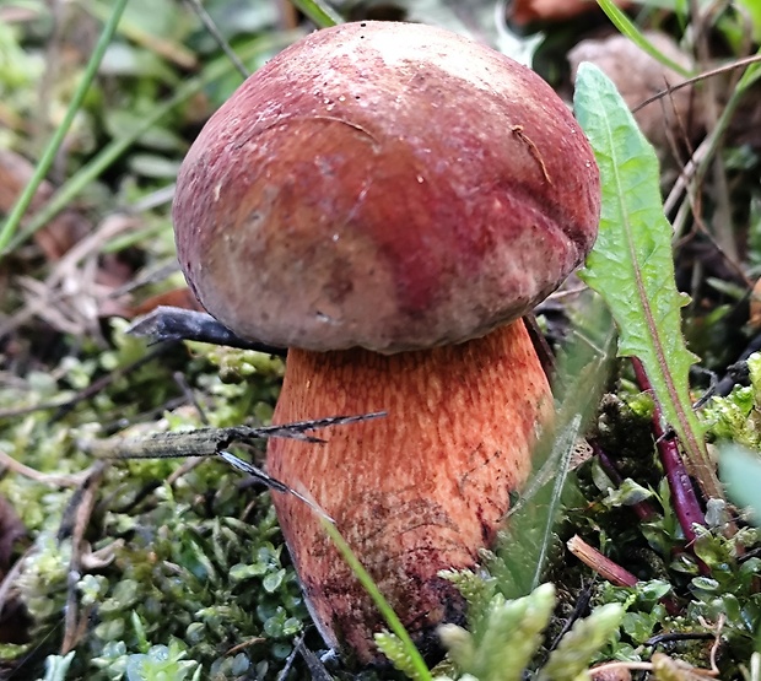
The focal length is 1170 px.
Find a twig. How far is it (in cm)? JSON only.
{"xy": [220, 446], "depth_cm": 16.2}
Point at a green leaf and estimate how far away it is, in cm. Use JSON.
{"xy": [641, 263], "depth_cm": 18.1}
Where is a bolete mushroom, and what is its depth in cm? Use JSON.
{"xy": [390, 292], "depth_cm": 14.7}
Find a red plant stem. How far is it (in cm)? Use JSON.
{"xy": [674, 470], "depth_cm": 17.4}
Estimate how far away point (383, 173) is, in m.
0.148
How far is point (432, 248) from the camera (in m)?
0.147
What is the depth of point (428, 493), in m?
0.169
